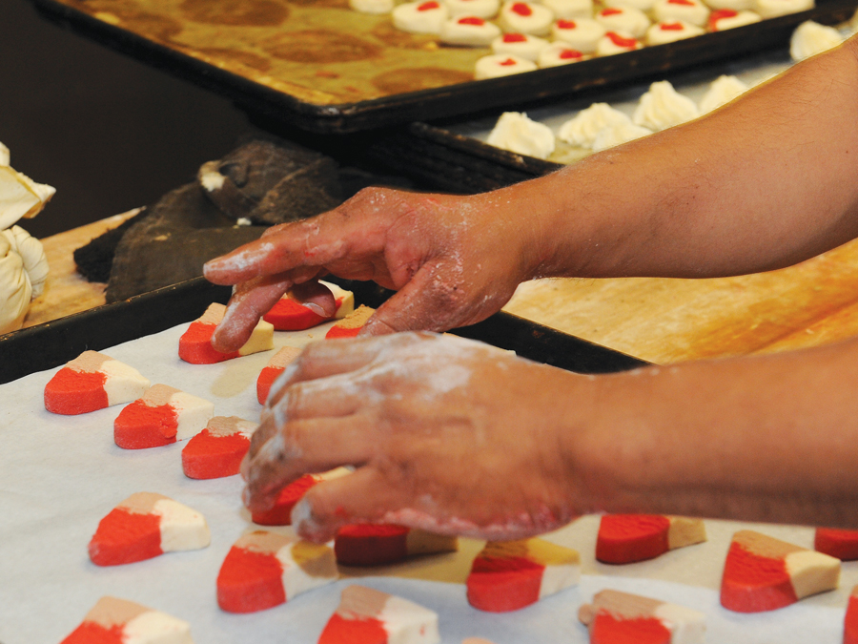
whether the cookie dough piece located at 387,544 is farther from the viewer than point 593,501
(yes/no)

Yes.

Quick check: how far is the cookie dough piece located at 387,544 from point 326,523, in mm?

71 mm.

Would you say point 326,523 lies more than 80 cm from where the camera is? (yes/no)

No.

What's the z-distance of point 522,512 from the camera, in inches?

18 in.

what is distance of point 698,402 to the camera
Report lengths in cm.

45 cm.

